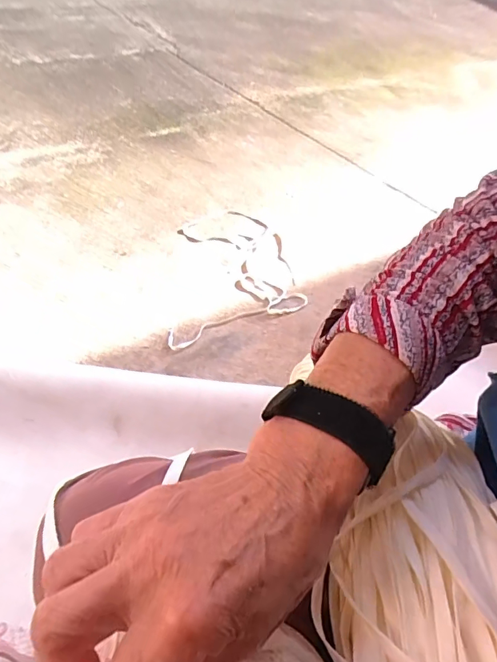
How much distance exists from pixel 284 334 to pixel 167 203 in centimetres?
69.8

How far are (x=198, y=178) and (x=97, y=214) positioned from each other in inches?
15.56

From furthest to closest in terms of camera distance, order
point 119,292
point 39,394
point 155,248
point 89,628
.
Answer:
1. point 155,248
2. point 119,292
3. point 39,394
4. point 89,628

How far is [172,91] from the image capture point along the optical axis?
8.348 ft

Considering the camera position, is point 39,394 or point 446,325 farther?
point 39,394

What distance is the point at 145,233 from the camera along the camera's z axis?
4.364 feet

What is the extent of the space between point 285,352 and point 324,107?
2005 millimetres

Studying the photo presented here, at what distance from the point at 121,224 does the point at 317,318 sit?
68.7 cm

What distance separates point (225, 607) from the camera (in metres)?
0.16

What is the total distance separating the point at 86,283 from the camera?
3.772 feet

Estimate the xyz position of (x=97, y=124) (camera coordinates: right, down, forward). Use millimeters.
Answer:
(-682, -935, 2058)

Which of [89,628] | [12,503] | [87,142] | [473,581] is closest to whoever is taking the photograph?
[89,628]

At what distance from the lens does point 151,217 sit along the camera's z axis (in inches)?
55.15

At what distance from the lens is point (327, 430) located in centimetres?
21.2

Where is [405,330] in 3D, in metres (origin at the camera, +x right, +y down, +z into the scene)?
(0.082, 0.000, 0.238)

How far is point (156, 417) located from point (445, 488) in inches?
23.47

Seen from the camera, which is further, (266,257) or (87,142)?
(87,142)

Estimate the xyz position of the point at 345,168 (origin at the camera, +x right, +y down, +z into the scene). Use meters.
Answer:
(0.371, -0.623, 1.747)

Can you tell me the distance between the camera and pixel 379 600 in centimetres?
25.2

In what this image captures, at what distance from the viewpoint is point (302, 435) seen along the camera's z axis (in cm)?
21.3

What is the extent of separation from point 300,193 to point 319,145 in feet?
1.58

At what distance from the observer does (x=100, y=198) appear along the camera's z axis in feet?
4.88

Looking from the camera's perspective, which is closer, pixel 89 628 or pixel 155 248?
pixel 89 628
